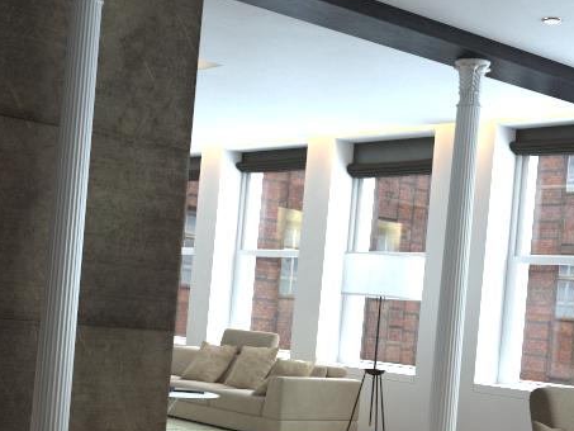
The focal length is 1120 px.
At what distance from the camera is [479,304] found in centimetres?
1017

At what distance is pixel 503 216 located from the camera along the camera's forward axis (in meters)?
10.4

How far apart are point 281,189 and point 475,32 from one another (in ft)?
19.2

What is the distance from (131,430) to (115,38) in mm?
2098

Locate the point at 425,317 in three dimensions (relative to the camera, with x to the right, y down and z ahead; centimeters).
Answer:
(129, 96, 1061)

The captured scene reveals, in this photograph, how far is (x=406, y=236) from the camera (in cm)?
1142

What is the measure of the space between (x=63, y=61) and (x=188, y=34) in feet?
2.71

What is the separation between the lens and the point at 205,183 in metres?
13.4

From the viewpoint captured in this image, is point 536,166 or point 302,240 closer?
point 536,166

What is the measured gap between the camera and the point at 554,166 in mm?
10240

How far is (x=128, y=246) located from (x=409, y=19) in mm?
2227

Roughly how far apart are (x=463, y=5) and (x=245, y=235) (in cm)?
693

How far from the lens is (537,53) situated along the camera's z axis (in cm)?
766

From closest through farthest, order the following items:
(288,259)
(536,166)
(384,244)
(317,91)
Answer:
(317,91) < (536,166) < (384,244) < (288,259)

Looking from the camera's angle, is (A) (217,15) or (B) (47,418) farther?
(A) (217,15)

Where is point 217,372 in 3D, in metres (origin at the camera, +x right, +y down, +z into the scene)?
(-0.69, 1.56, 11.13)

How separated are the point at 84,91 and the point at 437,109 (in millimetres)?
4911

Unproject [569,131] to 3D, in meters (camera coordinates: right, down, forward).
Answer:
(2.44, -0.72, 10.07)

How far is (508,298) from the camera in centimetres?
1035

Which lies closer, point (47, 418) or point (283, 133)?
point (47, 418)

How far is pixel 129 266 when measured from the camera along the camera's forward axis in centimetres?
601

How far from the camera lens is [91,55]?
18.1 feet

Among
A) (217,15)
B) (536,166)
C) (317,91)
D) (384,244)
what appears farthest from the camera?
(384,244)
